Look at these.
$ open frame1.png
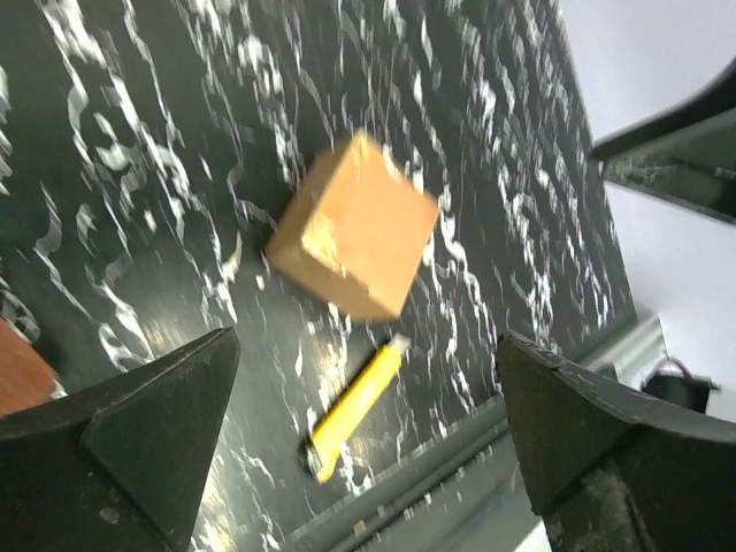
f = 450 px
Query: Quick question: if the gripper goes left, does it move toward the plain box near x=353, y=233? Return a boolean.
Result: True
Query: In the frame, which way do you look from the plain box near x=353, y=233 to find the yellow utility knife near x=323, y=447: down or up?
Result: Down
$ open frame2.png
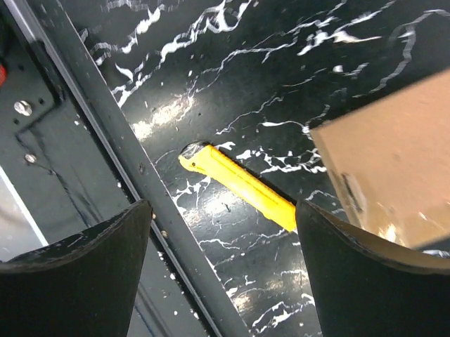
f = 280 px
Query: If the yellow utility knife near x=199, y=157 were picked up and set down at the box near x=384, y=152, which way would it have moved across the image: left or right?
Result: Right
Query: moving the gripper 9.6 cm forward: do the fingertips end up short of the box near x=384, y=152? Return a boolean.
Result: False
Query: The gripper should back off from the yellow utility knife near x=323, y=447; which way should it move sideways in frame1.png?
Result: Right
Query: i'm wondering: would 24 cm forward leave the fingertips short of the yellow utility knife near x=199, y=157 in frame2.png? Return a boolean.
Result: False
